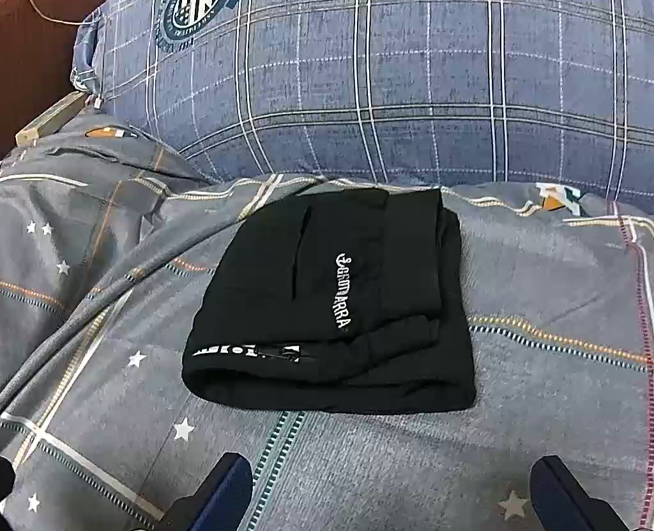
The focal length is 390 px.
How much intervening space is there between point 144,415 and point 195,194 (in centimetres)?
33.5

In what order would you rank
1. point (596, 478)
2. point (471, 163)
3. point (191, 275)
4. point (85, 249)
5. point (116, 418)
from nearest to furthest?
point (596, 478)
point (116, 418)
point (191, 275)
point (85, 249)
point (471, 163)

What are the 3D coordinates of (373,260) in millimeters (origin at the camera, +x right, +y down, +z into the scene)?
(31, -3, 261)

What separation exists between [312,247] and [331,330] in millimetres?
74

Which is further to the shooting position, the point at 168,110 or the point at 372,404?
the point at 168,110

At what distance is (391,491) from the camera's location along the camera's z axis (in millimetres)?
190

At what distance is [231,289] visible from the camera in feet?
0.854

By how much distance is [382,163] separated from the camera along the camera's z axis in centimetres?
49.1

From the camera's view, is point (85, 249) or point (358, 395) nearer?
point (358, 395)

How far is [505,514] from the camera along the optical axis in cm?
16.6

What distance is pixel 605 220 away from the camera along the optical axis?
0.348 m

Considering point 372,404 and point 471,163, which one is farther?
point 471,163

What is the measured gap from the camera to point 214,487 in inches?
3.40

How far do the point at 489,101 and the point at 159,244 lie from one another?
1.342ft

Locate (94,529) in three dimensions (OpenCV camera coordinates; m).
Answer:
(-0.176, 0.169, 0.197)

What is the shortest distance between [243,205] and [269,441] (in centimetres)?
29.2

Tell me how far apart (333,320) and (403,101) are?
326 millimetres

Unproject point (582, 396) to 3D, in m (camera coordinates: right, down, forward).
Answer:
(0.165, 0.080, 0.206)

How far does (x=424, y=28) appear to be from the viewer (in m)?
0.404

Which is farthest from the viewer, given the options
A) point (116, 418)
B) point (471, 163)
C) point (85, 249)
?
point (471, 163)

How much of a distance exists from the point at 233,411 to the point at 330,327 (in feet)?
0.294

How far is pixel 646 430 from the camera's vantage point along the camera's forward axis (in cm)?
17.6

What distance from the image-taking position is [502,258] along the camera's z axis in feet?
1.036
